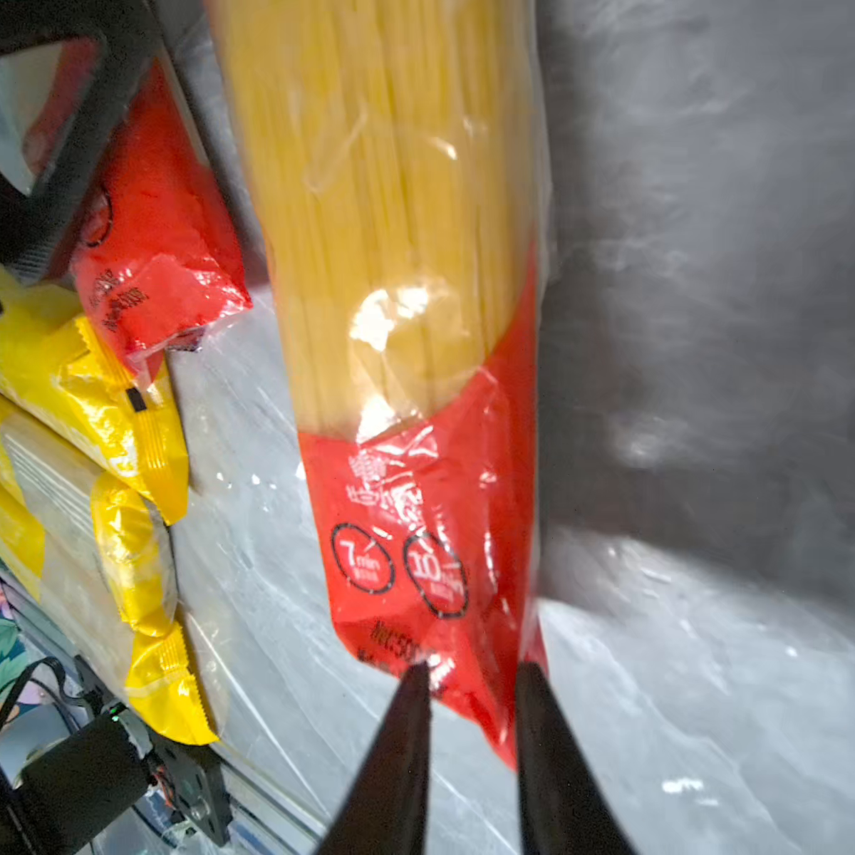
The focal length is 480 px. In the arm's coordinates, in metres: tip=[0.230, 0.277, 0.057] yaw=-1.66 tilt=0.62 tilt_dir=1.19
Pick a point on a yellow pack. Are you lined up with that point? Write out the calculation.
Yellow pack: at (140, 663)
Spot straight below the gripper: (463, 685)
Error right in the picture ≈ -0.227 m
Error up in the picture ≈ -0.126 m, ignoring height (the point only appears above the landing spot because of the viewpoint)
Picture right, in the arm's axes = (cos(yaw), sin(yaw)) = (cos(-1.66), sin(-1.66)) = (-0.089, -0.996)
Picture up, in the arm's axes = (-sin(yaw), cos(yaw)) = (0.996, -0.089)
Move = error right · picture right + error up · picture up = -0.227 · (-0.089, -0.996) + (-0.126) · (0.996, -0.089) = (-0.105, 0.237) m
Target = tip + move = (0.230, 0.277) + (-0.105, 0.237) = (0.125, 0.514) m
Length of the move = √((-0.105)² + 0.237²) = 0.259 m
Lined up (within 0.02 m)? 0.259 ≥ 0.02, so no
